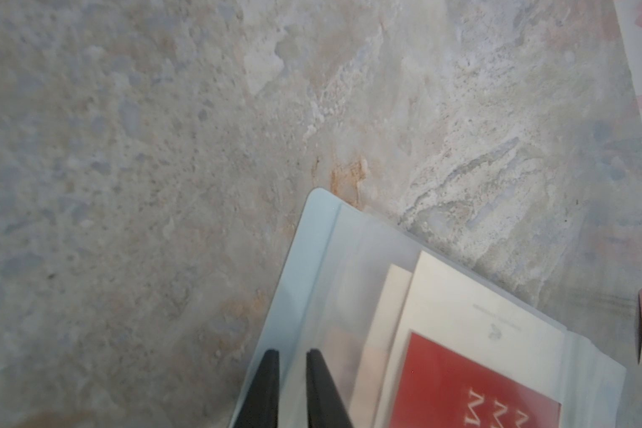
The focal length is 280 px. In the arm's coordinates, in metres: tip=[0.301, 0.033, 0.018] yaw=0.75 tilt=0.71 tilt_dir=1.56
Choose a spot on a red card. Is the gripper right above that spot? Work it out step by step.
Red card: pixel (460, 406)
Going straight down, the gripper lands at: (286, 353)
Error right in the image ≈ 0.082 m
Error up in the image ≈ -0.037 m
Image right, in the arm's axes = (cos(yaw), sin(yaw)) = (cos(0.75), sin(0.75)) = (0.732, 0.682)
Image up, in the arm's axes = (-sin(yaw), cos(yaw)) = (-0.682, 0.732)
Move = error right × image right + error up × image up = 0.082 × (0.732, 0.682) + (-0.037) × (-0.682, 0.732) = (0.085, 0.029) m
New position = tip + move = (0.301, 0.033) + (0.085, 0.029) = (0.386, 0.062) m
Distance to move = √(0.085² + 0.029²) = 0.090 m
Lined up (within 0.02 m)? 0.090 ≥ 0.02, so no
